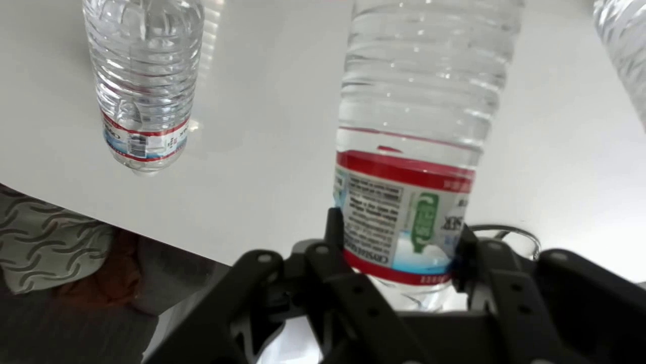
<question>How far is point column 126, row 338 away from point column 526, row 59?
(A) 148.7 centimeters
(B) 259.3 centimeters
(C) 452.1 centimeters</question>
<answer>A</answer>
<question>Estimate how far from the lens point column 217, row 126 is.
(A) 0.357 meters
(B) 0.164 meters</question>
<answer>A</answer>
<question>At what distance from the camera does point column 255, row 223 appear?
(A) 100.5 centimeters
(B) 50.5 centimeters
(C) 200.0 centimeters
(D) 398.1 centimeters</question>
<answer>B</answer>
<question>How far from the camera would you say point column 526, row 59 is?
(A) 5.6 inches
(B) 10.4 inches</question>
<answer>B</answer>
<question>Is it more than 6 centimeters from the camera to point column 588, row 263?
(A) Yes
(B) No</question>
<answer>A</answer>
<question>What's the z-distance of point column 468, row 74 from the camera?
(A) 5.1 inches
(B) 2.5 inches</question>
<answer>A</answer>
